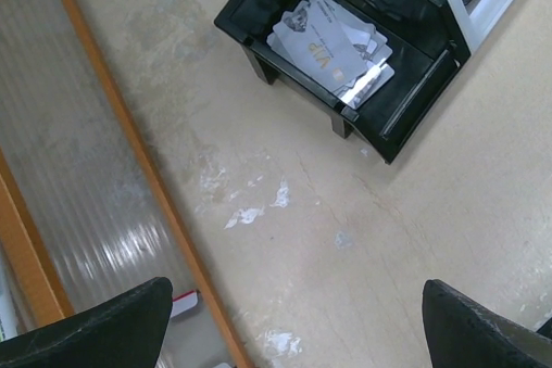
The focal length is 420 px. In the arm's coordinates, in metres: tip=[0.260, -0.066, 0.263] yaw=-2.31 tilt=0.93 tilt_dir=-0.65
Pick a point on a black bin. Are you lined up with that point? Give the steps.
Black bin: at (413, 14)
Spot straight below the gripper: (338, 269)
Offset right in the picture ≈ 0.067 m
Offset up in the picture ≈ 0.216 m
Picture right, in the arm's axes = (cos(yaw), sin(yaw)) = (cos(-2.31), sin(-2.31)) = (-0.674, -0.739)
Picture up, in the arm's axes = (-sin(yaw), cos(yaw)) = (0.739, -0.674)
Move = offset right · picture right + offset up · picture up = 0.067 · (-0.674, -0.739) + 0.216 · (0.739, -0.674) = (0.114, -0.195) m
New position = tip + move = (0.260, -0.066) + (0.114, -0.195) = (0.374, -0.261) m
Length of the move = √(0.114² + (-0.195)²) = 0.226 m
Lined up (within 0.02 m)? 0.226 ≥ 0.02, so no
